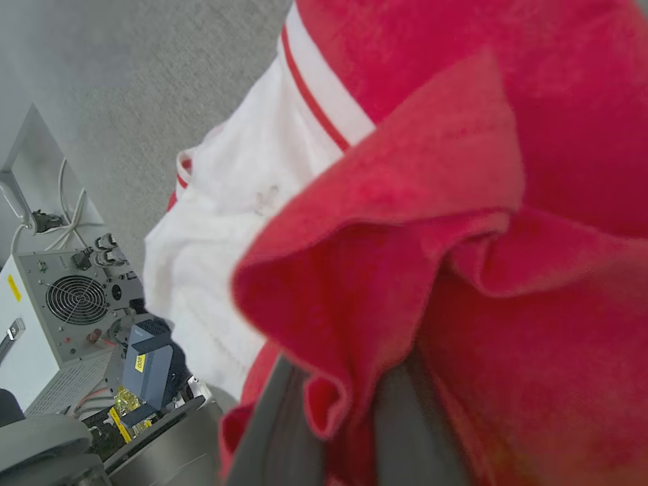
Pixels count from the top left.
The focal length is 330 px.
point-to-point distance the point at (x=75, y=141)–the white fan box @ (x=49, y=317) = 54.8 centimeters
the point at (x=99, y=264) / the point at (x=71, y=376) distance = 22.4 centimeters
camera depth of the point at (x=75, y=141) = 21.8 centimeters
the white fan box @ (x=49, y=317) z distance from camera = 60.7 centimeters
camera-to-point at (x=237, y=126) distance = 12.2 centimeters
the point at (x=300, y=143) or the point at (x=79, y=230) in front = the point at (x=300, y=143)
estimated 3D distance, the point at (x=217, y=142) to the point at (x=79, y=230) = 82.0 centimeters
